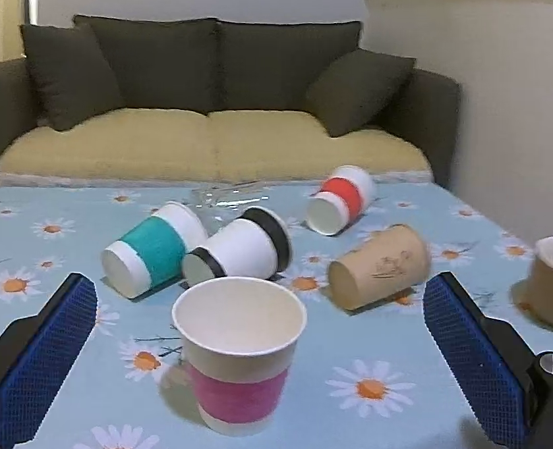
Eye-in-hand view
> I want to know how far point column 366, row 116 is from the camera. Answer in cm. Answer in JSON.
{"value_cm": 114.5}
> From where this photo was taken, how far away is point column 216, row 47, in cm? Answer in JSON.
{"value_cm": 134.0}
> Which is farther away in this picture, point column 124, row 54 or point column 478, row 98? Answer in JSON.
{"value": "point column 124, row 54"}
